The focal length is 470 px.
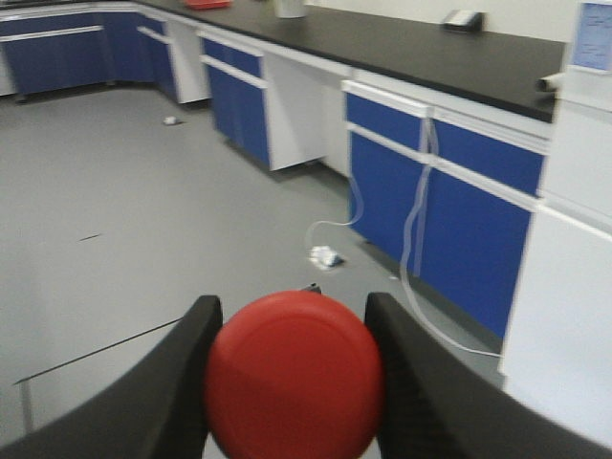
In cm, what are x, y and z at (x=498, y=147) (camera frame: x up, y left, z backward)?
(15.0, -49.8, -117.0)

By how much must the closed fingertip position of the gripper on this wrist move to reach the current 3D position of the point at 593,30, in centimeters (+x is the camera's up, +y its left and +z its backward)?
(32.0, -48.1, -65.1)

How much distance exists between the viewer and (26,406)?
131.3 cm

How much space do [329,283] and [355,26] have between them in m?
1.131

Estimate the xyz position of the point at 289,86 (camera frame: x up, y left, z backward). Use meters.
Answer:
(0.587, 0.033, -2.270)

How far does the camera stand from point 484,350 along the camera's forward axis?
143.8 cm

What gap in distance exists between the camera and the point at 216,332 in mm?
106

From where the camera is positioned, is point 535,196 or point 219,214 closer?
point 535,196

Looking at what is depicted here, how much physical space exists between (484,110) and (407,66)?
0.356m

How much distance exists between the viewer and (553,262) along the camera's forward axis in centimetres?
95.0

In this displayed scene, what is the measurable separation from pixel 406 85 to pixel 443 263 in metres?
0.562

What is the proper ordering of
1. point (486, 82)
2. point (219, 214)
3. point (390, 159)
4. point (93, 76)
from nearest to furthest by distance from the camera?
point (486, 82), point (390, 159), point (219, 214), point (93, 76)

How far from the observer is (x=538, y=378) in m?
1.085

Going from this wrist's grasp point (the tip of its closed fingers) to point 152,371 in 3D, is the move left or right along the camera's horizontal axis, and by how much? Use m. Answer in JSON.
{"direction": "left", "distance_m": 0.025}

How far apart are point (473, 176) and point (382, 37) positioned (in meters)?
0.806

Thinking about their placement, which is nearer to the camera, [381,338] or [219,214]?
[381,338]

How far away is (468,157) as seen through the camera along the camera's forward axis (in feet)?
4.154

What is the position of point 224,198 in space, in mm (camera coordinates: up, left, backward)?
(51, 356, -2344)

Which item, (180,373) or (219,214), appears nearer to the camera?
(180,373)

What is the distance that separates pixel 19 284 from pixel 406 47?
1673mm

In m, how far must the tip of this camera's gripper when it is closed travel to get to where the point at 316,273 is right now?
1.686

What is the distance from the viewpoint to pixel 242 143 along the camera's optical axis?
268.3 cm

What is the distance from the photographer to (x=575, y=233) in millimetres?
899

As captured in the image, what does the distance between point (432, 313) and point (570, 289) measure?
26.86 inches

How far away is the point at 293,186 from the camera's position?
7.943ft

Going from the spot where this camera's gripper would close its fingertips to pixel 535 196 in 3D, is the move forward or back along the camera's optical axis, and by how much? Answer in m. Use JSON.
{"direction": "forward", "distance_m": 1.012}

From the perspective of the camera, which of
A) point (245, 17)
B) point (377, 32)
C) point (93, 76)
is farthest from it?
point (93, 76)
